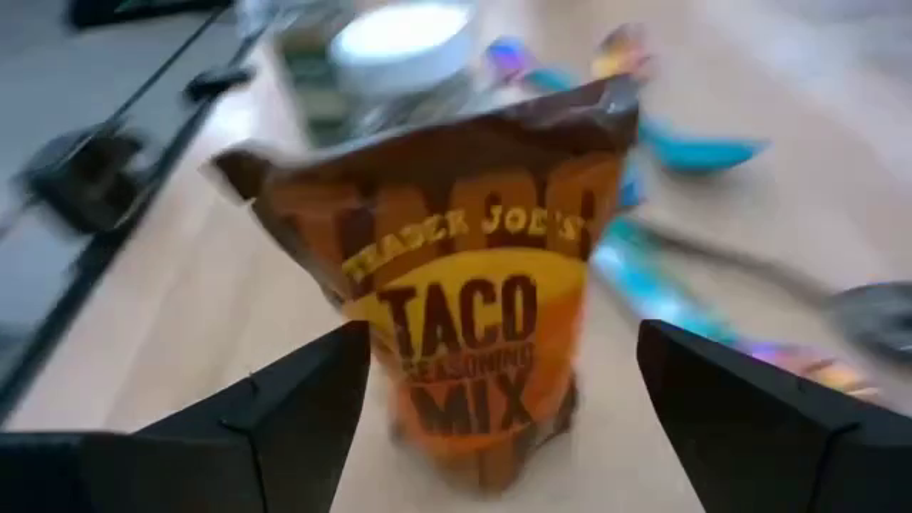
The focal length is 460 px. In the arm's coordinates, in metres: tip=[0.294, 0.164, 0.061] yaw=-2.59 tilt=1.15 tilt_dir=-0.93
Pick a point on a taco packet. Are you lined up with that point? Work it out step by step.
Taco packet: at (478, 278)
Going straight down, the gripper lands at: (503, 336)
Gap right in the image ≈ -0.002 m
Gap up in the image ≈ -0.001 m
Image right, in the arm's axes = (cos(yaw), sin(yaw)) = (cos(-2.59), sin(-2.59)) = (-0.852, -0.524)
Image up, in the arm's axes = (-sin(yaw), cos(yaw)) = (0.524, -0.852)
Move = gap right × image right + gap up × image up = -0.002 × (-0.852, -0.524) + (-0.001) × (0.524, -0.852) = (0.001, 0.002) m
New position = tip + move = (0.294, 0.164) + (0.001, 0.002) = (0.295, 0.166) m
Distance to move = √(0.001² + 0.002²) = 0.002 m
Lined up (within 0.02 m)? 0.002 < 0.02, so yes
